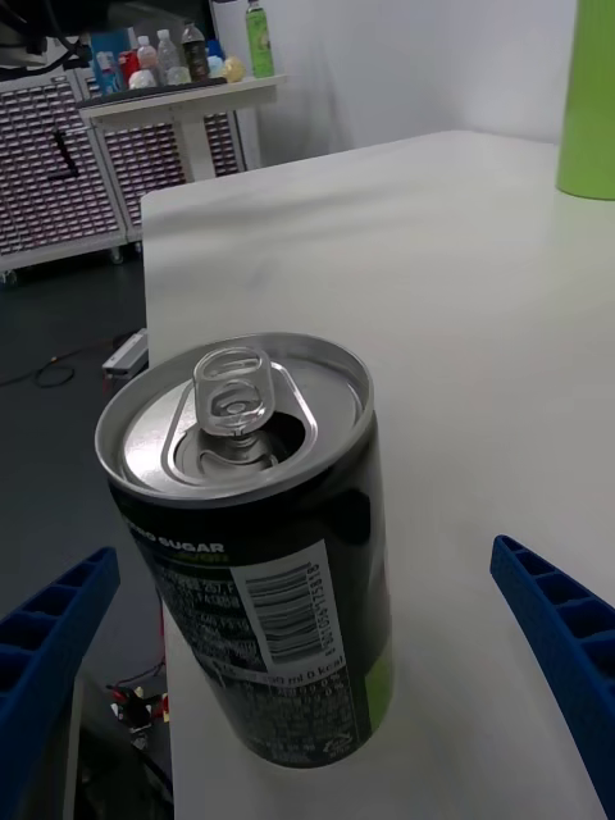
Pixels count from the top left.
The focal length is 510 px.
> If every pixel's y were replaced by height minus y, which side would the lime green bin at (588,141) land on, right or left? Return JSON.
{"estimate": "right"}
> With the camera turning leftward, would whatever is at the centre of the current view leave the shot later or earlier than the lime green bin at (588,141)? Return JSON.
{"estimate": "later"}
